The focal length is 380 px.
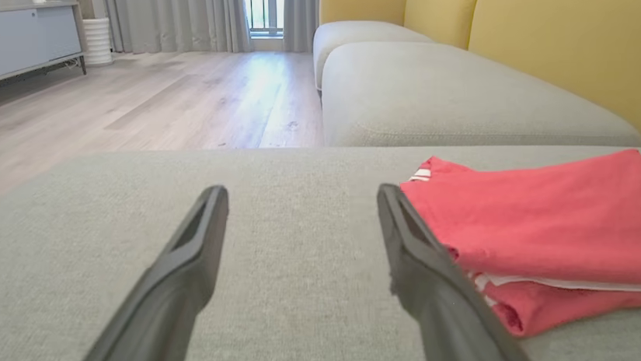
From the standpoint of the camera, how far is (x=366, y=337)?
0.222m

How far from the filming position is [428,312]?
78 mm

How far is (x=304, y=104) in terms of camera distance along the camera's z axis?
78.47 inches

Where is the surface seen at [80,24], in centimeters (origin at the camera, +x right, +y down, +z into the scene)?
(-170.2, -110.7, 252.6)

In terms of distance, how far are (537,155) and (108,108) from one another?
1.990 metres

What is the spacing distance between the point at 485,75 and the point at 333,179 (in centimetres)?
72.0

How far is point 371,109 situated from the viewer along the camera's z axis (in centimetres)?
73.5

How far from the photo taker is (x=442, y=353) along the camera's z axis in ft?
0.229

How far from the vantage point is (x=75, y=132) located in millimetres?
1563

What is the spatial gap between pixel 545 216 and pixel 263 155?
29.3cm

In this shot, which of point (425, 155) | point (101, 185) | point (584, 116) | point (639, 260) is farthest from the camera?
point (584, 116)

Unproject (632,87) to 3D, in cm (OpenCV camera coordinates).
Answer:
(62.9, -18.8, 76.9)

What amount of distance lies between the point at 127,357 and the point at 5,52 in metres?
2.548

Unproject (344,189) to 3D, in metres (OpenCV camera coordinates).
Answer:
(0.023, 0.008, 0.367)

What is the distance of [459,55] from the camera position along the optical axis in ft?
4.044

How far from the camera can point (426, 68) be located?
0.986 m

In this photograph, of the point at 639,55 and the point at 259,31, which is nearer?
the point at 639,55

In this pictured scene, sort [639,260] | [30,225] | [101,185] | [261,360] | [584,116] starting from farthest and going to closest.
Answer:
[584,116] → [101,185] → [30,225] → [639,260] → [261,360]

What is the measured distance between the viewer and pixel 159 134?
155.6 cm

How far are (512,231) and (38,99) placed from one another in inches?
98.95

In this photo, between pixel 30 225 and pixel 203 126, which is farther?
pixel 203 126

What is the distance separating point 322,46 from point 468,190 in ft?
5.520

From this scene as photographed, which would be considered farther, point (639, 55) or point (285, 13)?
point (285, 13)
